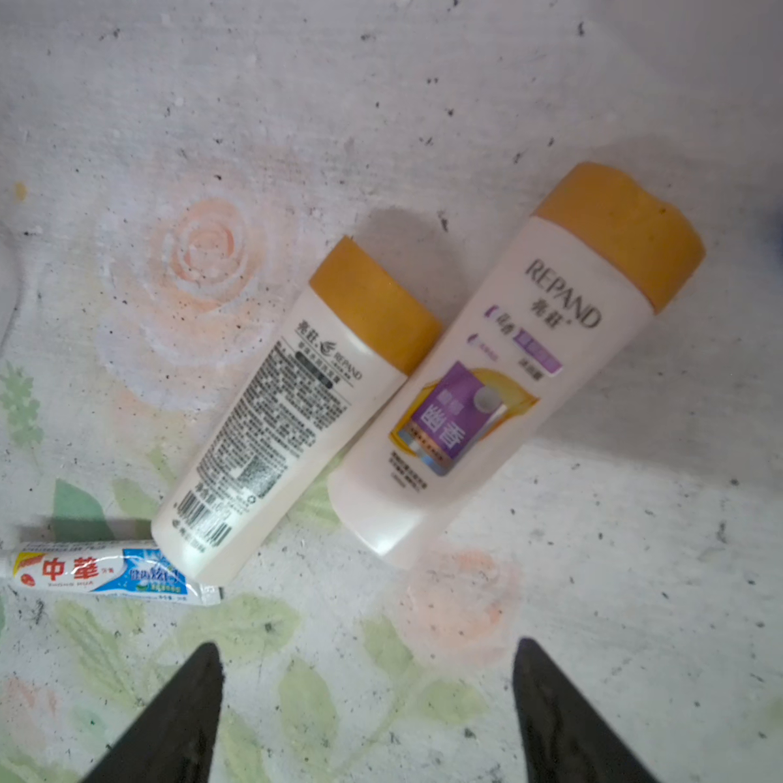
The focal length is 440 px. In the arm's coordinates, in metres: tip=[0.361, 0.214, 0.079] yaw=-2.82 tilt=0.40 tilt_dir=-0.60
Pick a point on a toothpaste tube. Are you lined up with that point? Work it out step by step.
Toothpaste tube: at (130, 569)
Spot straight below the gripper: (401, 561)
Gap right in the picture ≈ -0.113 m
Gap up in the picture ≈ -0.023 m
Picture right, in the arm's axes = (cos(yaw), sin(yaw)) = (cos(-2.82), sin(-2.82)) = (-0.949, -0.316)
Picture up, in the arm's axes = (-sin(yaw), cos(yaw)) = (0.316, -0.949)
Move = gap right × picture right + gap up × picture up = -0.113 × (-0.949, -0.316) + (-0.023) × (0.316, -0.949) = (0.100, 0.058) m
New position = tip + move = (0.361, 0.214) + (0.100, 0.058) = (0.461, 0.272) m
Length of the move = √(0.100² + 0.058²) = 0.116 m
Lined up (within 0.02 m)? 0.116 ≥ 0.02, so no
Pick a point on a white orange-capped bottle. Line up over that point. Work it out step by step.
White orange-capped bottle: at (605, 254)
Spot straight below the gripper: (401, 561)
Gap right in the picture ≈ 0.052 m
Gap up in the picture ≈ 0.085 m
Picture right, in the arm's axes = (cos(yaw), sin(yaw)) = (cos(-2.82), sin(-2.82)) = (-0.949, -0.316)
Picture up, in the arm's axes = (-sin(yaw), cos(yaw)) = (0.316, -0.949)
Move = gap right × picture right + gap up × picture up = 0.052 × (-0.949, -0.316) + 0.085 × (0.316, -0.949) = (-0.022, -0.097) m
New position = tip + move = (0.361, 0.214) + (-0.022, -0.097) = (0.339, 0.117) m
Length of the move = √((-0.022)² + (-0.097)²) = 0.099 m
Lined up to begin with (within 0.02 m)? 0.099 ≥ 0.02, so no
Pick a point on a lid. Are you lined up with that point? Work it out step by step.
Lid: at (635, 230)
Spot straight below the gripper: (401, 561)
Gap right in the picture ≈ 0.058 m
Gap up in the picture ≈ 0.090 m
Picture right, in the arm's axes = (cos(yaw), sin(yaw)) = (cos(-2.82), sin(-2.82)) = (-0.949, -0.316)
Picture up, in the arm's axes = (-sin(yaw), cos(yaw)) = (0.316, -0.949)
Move = gap right × picture right + gap up × picture up = 0.058 × (-0.949, -0.316) + 0.090 × (0.316, -0.949) = (-0.027, -0.104) m
New position = tip + move = (0.361, 0.214) + (-0.027, -0.104) = (0.334, 0.110) m
Length of the move = √((-0.027)² + (-0.104)²) = 0.107 m
Lined up (within 0.02 m)? 0.107 ≥ 0.02, so no
